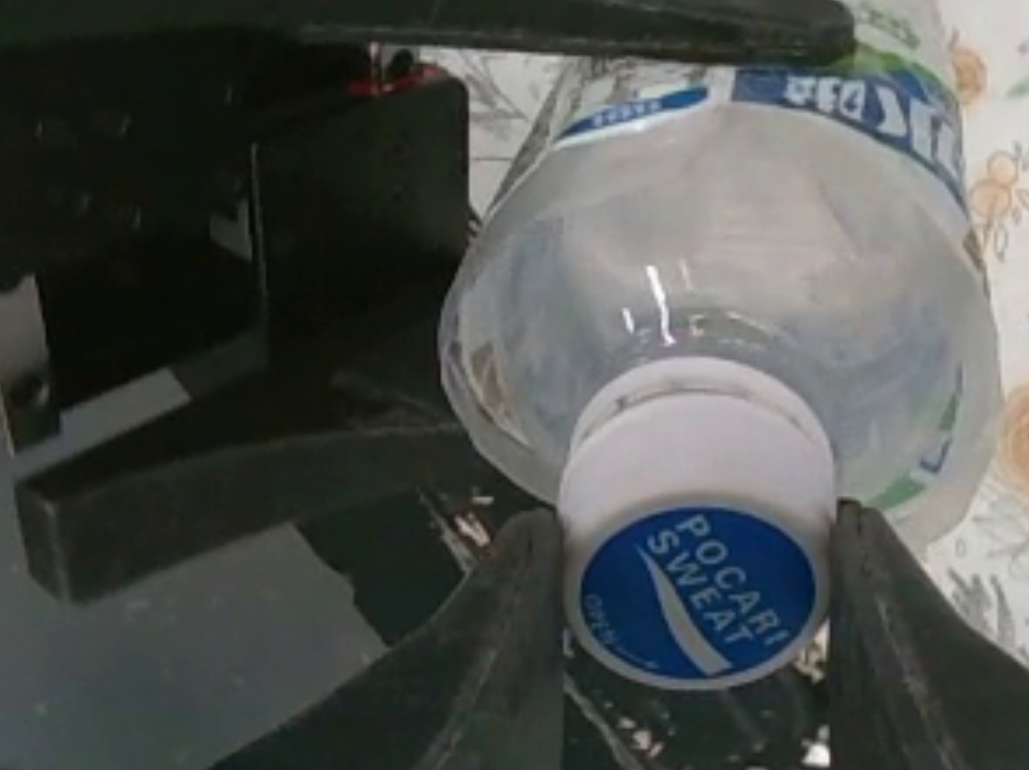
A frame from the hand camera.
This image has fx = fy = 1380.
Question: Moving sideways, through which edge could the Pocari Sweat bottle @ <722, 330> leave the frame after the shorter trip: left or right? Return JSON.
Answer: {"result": "right"}

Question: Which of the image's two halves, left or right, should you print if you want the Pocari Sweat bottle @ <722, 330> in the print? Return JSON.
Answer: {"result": "right"}

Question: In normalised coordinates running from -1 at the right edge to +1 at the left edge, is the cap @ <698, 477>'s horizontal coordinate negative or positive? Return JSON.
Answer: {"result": "negative"}

